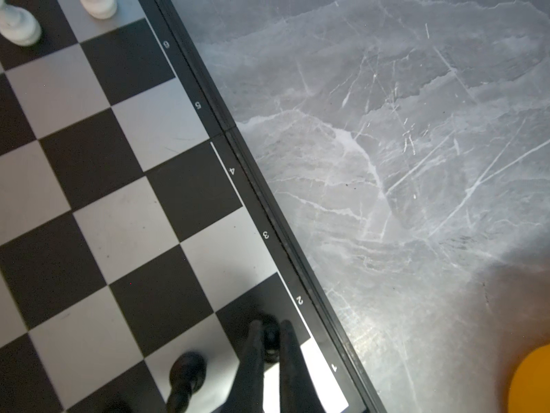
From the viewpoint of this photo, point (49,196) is 0.107 m away.
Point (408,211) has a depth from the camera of 0.155 m.
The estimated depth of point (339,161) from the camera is 0.152 m.
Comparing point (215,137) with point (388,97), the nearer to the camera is point (215,137).
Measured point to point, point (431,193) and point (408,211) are 0.022 m apart.
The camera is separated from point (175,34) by 0.122 m.
